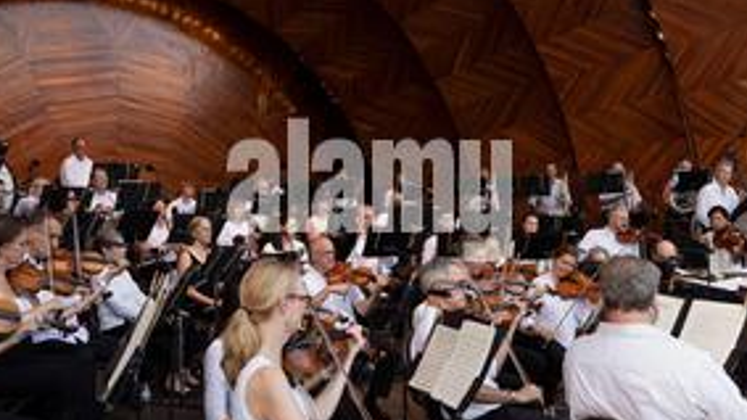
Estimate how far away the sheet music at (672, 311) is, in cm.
449.8
